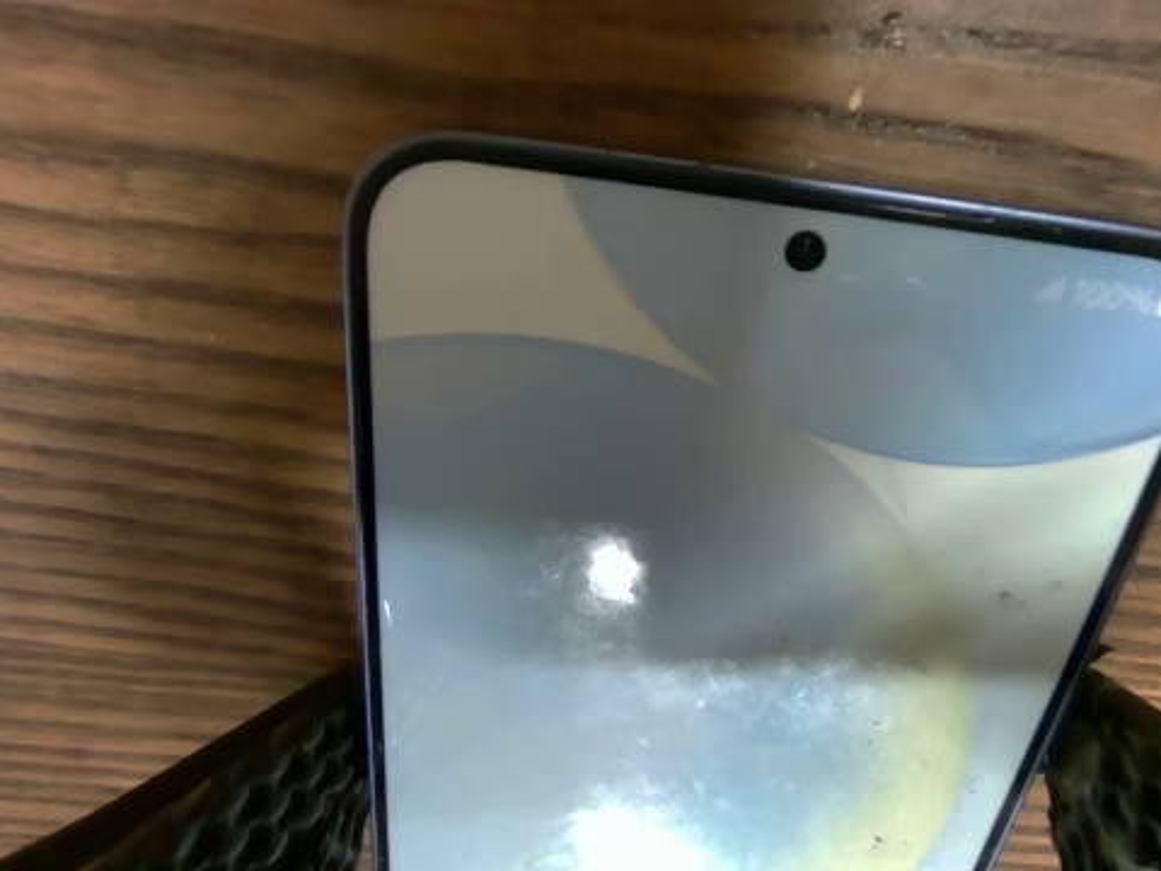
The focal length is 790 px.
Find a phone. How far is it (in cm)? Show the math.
Pixel: (775, 414)
Edges: (356, 503), (1152, 503)
Size in the image = 1152 - 356 = 796 px
True size ≈ 7.6 cm
Distance from the camera = focal length × true size / size in the image = 790 × 7.6 / 796 = 7.5 cm
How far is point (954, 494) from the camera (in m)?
0.073
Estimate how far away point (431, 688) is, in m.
0.083
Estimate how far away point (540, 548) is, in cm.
7.6
